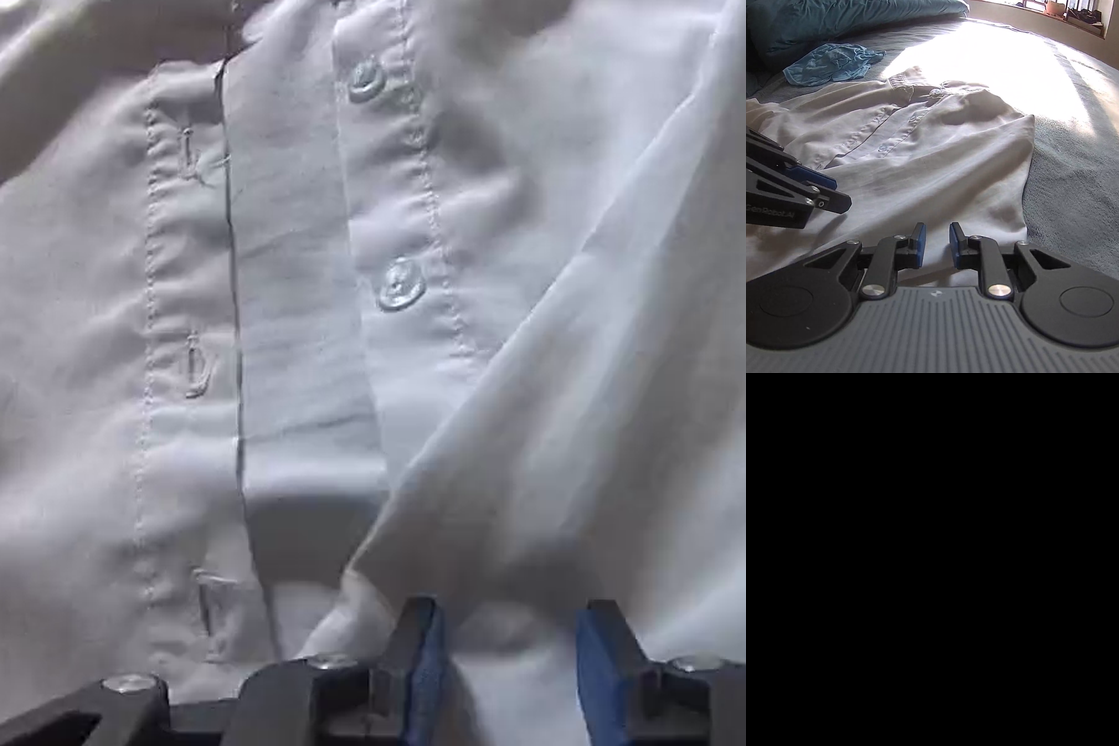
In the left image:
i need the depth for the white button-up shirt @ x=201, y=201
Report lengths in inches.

8.6 inches

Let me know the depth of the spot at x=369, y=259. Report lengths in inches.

8.0 inches

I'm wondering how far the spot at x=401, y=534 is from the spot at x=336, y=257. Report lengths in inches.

2.9 inches

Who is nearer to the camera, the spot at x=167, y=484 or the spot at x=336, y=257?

the spot at x=167, y=484

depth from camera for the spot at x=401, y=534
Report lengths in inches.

6.2 inches

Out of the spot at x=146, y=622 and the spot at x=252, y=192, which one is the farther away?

the spot at x=252, y=192

